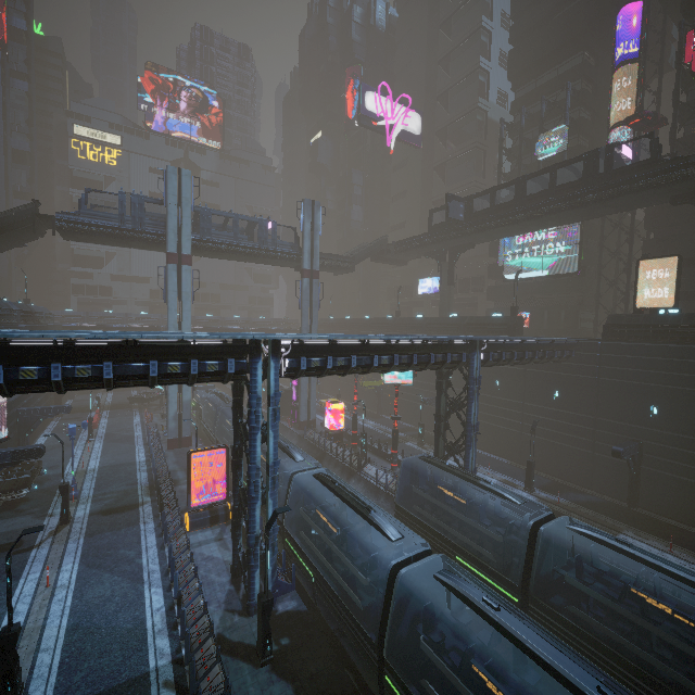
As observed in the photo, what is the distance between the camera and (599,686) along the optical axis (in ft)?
23.4

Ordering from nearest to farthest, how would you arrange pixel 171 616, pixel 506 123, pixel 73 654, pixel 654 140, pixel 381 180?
pixel 73 654 < pixel 171 616 < pixel 654 140 < pixel 506 123 < pixel 381 180

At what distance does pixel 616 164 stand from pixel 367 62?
7001cm

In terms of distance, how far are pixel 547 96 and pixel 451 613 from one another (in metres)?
54.0

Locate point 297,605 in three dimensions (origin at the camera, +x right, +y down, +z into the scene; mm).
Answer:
(-2275, 11620, 15656)

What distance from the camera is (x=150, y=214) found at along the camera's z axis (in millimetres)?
37281

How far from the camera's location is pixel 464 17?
187 feet

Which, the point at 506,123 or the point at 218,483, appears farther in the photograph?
the point at 506,123

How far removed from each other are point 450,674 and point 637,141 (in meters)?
45.9

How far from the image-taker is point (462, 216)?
38.1 metres

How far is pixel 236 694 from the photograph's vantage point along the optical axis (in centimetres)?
1182

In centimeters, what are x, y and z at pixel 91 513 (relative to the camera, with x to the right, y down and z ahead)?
(-1671, 1082, 2270)

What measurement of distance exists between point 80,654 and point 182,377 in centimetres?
1111

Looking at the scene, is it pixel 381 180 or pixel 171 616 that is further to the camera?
pixel 381 180

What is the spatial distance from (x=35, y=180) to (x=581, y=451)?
110m

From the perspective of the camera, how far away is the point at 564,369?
96.6 ft

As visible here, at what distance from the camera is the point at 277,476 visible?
15297 mm

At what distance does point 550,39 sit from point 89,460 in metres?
66.3

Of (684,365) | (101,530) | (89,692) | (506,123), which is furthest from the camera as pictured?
(506,123)

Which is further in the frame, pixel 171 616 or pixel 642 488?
pixel 642 488

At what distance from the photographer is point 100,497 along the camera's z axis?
2469 cm

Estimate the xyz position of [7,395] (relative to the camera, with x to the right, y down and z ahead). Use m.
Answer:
(-10.49, 1.49, 10.71)

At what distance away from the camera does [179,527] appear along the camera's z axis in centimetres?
2008
